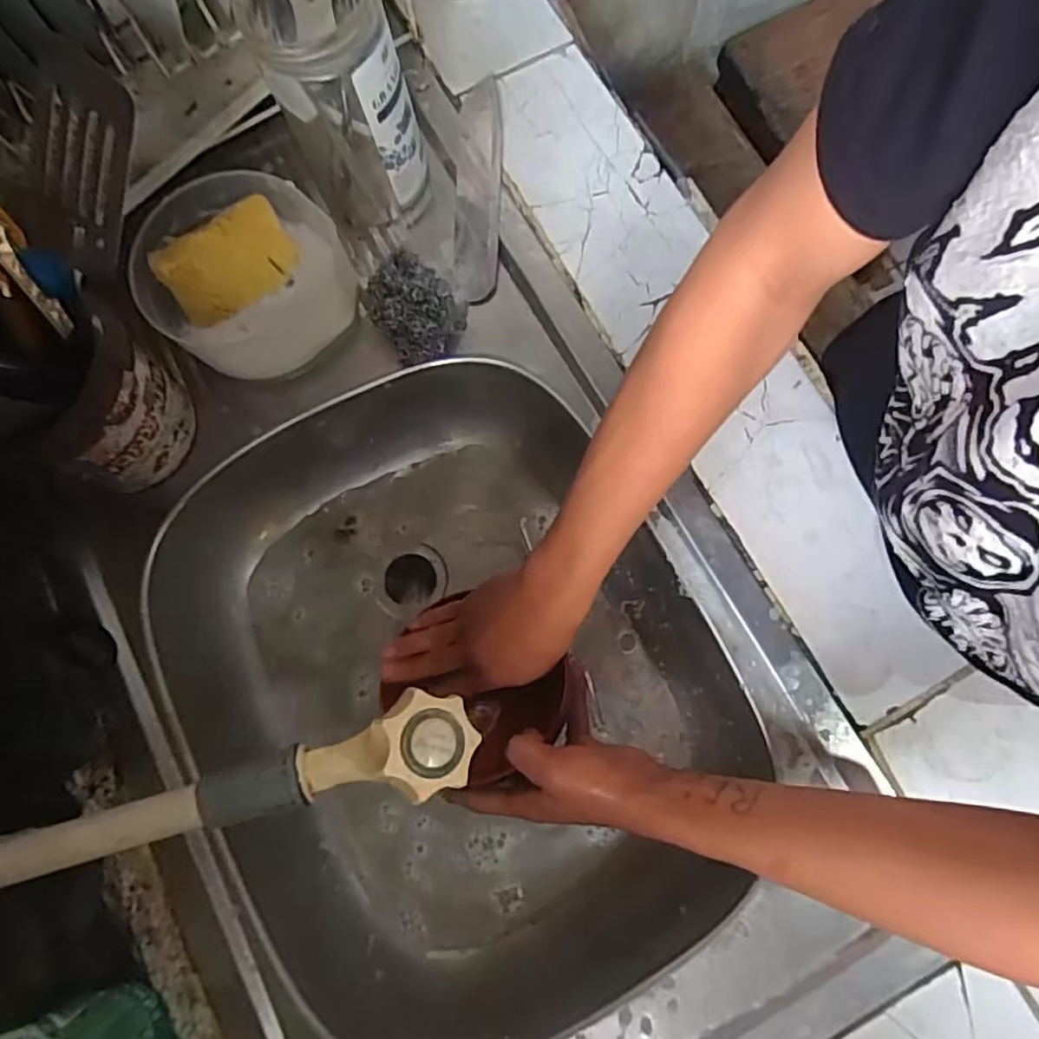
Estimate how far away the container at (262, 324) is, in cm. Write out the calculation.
Edges: (127, 276), (357, 276)
True size ~ 17.8 cm
Size in pixels = 357 - 127 = 230 px
Focal length ~ 650 px
Distance = focal length * true size / size in pixels = 650 * 17.8 / 230 = 50.3 cm
